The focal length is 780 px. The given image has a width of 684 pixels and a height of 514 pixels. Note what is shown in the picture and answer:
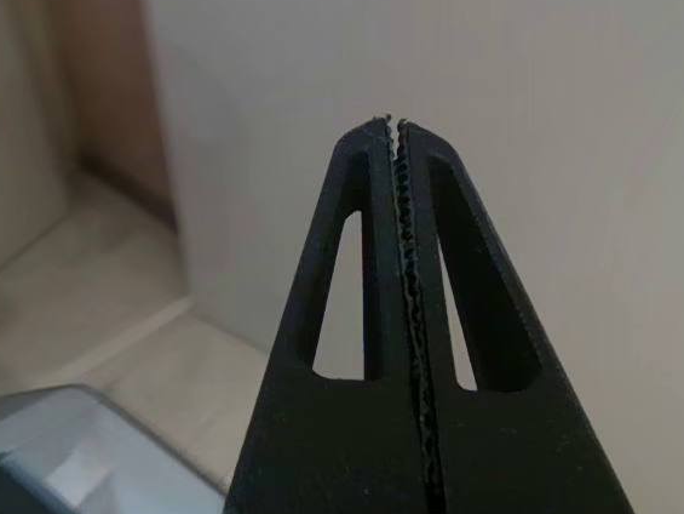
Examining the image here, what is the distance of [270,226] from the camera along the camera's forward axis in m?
0.834

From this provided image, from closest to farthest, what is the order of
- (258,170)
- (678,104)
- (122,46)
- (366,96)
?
(678,104) → (366,96) → (258,170) → (122,46)

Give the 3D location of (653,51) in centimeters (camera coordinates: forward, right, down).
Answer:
(46.2, 18.6, -12.3)

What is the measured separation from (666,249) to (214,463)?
1.932 ft

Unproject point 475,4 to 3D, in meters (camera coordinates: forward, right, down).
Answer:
(0.497, 0.086, -0.165)

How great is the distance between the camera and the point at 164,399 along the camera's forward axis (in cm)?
98.6

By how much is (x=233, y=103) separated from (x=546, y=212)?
0.979 feet

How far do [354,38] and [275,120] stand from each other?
0.485ft

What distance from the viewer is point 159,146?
105.5cm

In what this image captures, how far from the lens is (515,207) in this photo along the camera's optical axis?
0.624 meters

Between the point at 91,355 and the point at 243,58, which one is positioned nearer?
the point at 243,58

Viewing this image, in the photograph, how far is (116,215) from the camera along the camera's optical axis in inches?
44.82

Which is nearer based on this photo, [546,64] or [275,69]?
[546,64]

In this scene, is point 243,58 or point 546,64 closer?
point 546,64

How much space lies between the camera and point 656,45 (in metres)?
0.459

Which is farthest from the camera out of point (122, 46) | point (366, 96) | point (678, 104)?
point (122, 46)

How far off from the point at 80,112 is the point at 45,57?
0.356ft

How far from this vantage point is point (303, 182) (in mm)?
745

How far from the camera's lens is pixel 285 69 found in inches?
25.10

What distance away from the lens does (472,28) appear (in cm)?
51.3

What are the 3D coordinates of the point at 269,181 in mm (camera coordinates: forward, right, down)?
(771, -75, -76)

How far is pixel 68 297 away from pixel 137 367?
0.154 m

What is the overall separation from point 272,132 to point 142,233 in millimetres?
474
